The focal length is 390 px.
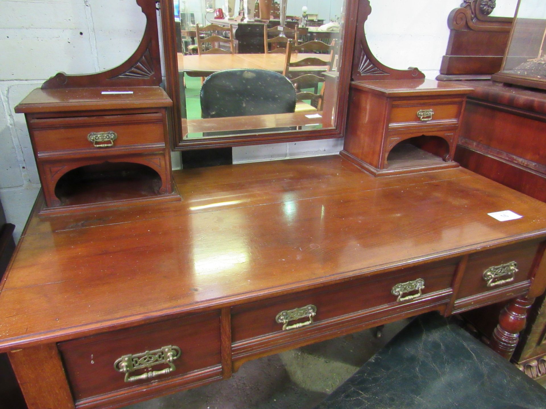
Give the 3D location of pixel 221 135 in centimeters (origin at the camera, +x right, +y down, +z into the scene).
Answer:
(-18, -24, 132)

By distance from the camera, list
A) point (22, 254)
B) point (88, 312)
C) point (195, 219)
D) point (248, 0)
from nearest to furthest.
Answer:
point (88, 312) < point (22, 254) < point (195, 219) < point (248, 0)

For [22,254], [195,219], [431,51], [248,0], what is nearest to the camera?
[22,254]

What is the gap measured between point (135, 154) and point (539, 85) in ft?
4.36

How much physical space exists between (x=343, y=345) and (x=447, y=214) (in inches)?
36.7

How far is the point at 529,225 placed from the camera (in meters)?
1.04

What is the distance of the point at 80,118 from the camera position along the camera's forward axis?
0.95 m

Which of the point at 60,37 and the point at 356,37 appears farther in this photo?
the point at 356,37

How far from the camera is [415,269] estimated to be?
964 millimetres

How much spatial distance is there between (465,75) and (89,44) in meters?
1.45

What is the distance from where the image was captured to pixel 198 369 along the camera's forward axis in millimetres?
846

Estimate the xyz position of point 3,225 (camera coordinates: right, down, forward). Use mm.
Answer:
(-882, 70, 1269)

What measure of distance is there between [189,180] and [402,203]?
675mm

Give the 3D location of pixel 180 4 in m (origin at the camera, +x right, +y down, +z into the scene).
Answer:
(-0.27, -0.58, 1.12)

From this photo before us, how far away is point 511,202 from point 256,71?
2.97 ft

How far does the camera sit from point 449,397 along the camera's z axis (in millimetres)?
979

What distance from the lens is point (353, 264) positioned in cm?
85

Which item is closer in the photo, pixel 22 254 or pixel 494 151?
pixel 22 254

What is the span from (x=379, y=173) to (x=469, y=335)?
0.58 m

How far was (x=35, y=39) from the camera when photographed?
1.11 m

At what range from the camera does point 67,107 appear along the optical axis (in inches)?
36.5

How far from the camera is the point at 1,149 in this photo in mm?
1200

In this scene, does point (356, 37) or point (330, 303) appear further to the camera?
point (356, 37)
